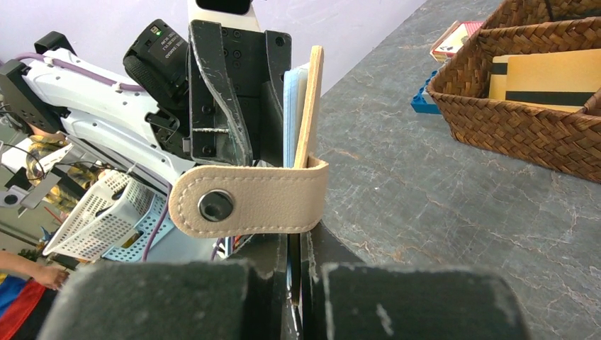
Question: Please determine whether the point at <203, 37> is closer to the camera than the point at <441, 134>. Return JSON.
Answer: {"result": true}

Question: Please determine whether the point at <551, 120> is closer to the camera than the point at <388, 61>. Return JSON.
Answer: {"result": true}

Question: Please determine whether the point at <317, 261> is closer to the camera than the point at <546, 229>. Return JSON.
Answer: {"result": true}

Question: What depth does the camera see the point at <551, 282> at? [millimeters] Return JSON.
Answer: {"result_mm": 222}

